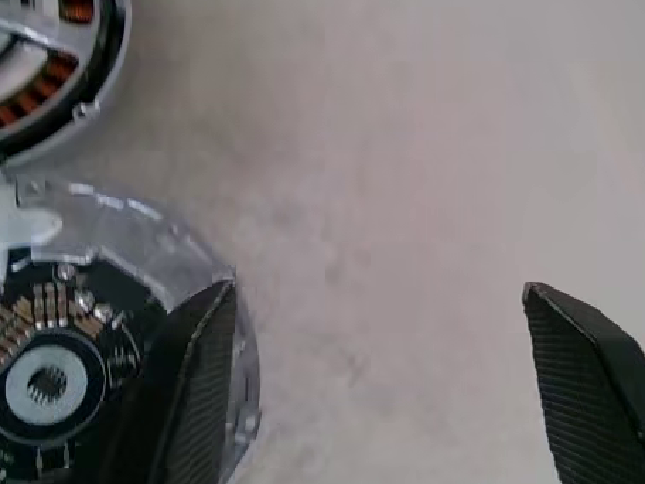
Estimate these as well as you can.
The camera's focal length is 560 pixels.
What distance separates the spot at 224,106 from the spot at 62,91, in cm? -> About 4.8 centimetres.
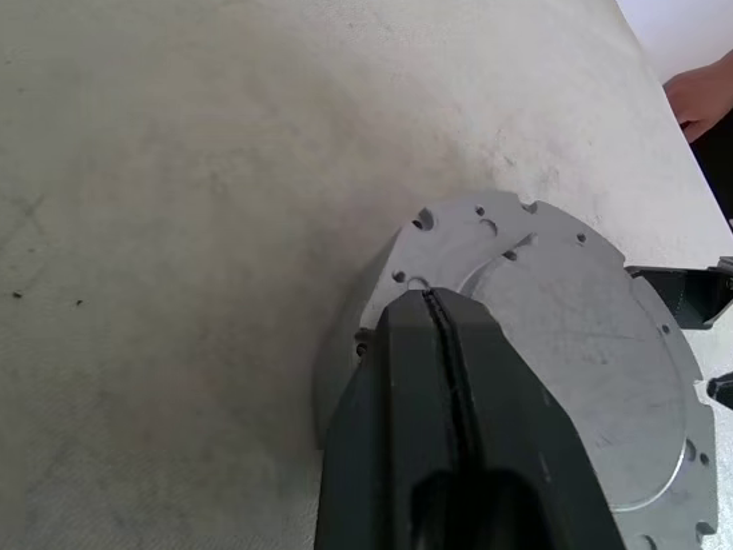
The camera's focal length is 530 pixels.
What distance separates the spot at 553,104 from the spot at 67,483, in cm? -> About 28.7 centimetres.
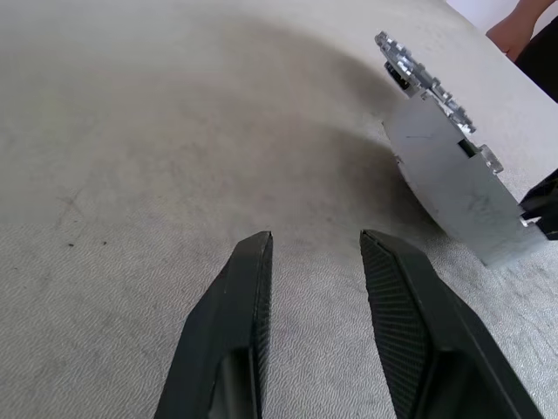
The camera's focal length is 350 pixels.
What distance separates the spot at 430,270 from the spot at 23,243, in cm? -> About 11.6 centimetres.
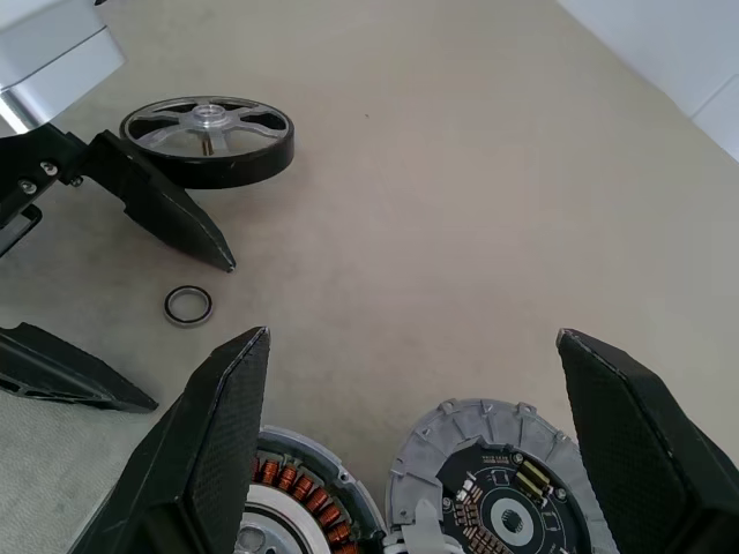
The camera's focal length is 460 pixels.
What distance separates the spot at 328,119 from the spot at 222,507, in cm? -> About 27.2 centimetres.
